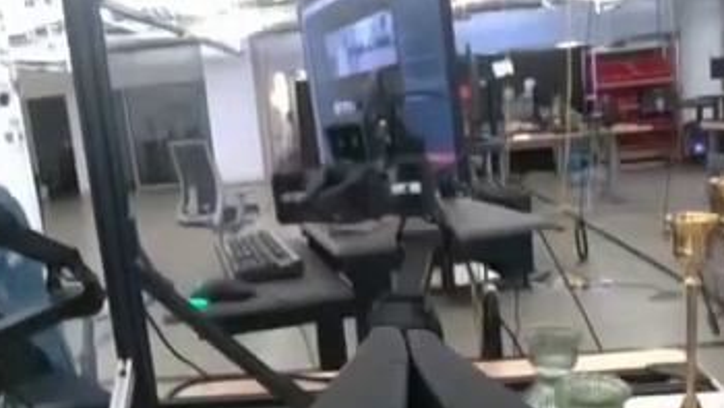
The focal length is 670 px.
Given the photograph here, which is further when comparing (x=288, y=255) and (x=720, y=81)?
(x=720, y=81)

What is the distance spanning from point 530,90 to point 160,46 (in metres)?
2.62

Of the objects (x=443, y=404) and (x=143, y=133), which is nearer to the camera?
(x=443, y=404)

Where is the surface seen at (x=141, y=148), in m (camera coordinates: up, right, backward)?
(0.370, -1.472, -4.486)

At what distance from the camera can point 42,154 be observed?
4.36 m

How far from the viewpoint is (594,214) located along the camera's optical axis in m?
5.08

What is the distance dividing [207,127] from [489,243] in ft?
11.32

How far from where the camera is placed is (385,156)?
73.0 centimetres

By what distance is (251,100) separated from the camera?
14.739 feet

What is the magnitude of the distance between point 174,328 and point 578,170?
4.60 meters

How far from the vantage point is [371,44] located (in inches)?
55.08

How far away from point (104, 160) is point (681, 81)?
501.0cm

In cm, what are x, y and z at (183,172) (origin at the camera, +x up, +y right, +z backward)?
(20.3, -119.1, -447.1)

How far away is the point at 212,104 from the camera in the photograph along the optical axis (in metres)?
4.48

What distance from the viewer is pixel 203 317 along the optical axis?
2.839ft

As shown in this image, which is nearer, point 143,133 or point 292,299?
point 292,299

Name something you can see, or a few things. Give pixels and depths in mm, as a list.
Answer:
- monitor (381,63): 1371 mm

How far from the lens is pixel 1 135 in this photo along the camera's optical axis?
4260 millimetres
